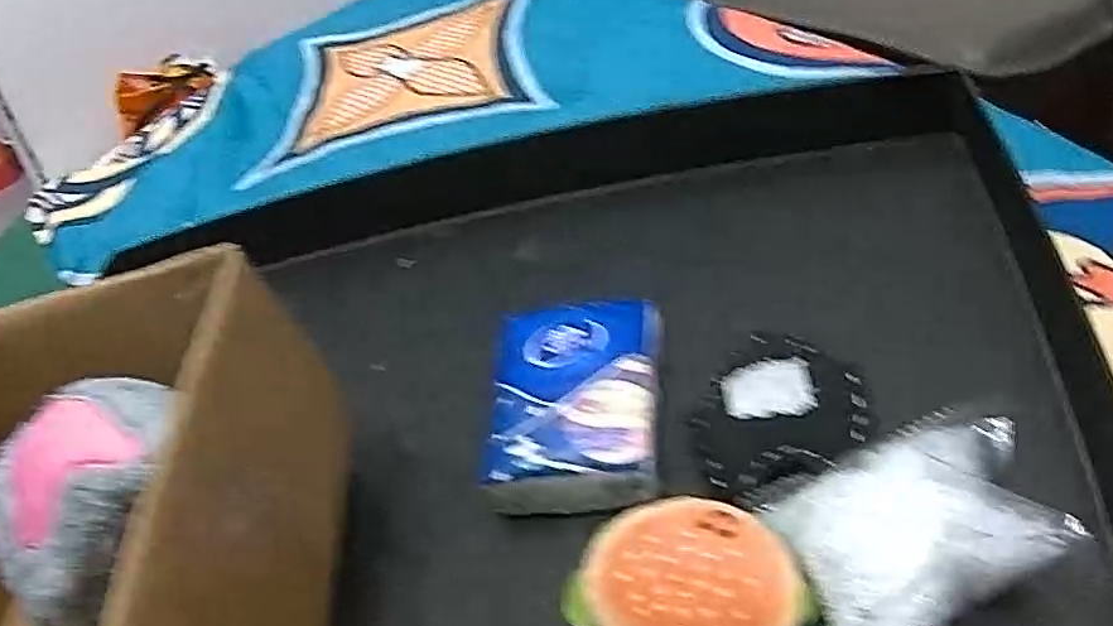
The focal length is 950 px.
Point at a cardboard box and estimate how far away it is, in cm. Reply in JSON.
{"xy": [227, 514], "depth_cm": 20.9}
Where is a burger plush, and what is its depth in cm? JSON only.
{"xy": [694, 590], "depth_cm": 22.2}
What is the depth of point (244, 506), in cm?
21.6
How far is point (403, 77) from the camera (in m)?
0.510
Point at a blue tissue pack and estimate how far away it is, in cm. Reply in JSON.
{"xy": [574, 407], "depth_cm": 27.7}
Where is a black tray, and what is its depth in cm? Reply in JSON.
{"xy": [1060, 312], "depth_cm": 27.0}
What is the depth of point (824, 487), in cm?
24.0
